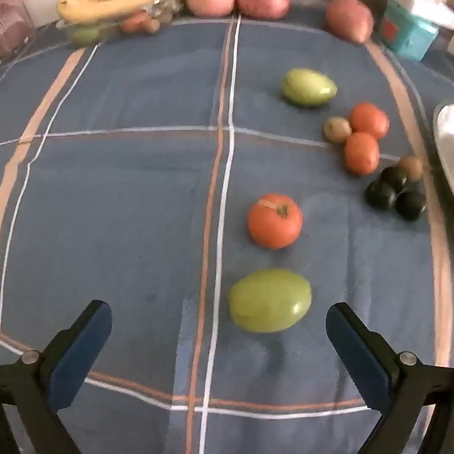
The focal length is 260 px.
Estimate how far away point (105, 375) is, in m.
0.152
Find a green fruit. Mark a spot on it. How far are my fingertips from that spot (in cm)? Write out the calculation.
Where the fingertips would meet: pixel (215, 293), depth ≈ 13.1 cm
Green fruit: pixel (269, 299), depth ≈ 14.1 cm
Forward = object depth − fingertip depth = 14.1 − 13.1 = 1.0 cm
Right of the fingertips ≈ 3.1 cm
Down from the fingertips ≈ 0.7 cm
Distance = √(forward² + right² + down²) = √(1.0² + 3.1² + 0.7²) = 3.3 cm
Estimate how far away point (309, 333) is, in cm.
15.9
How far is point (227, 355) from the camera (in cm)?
15.6
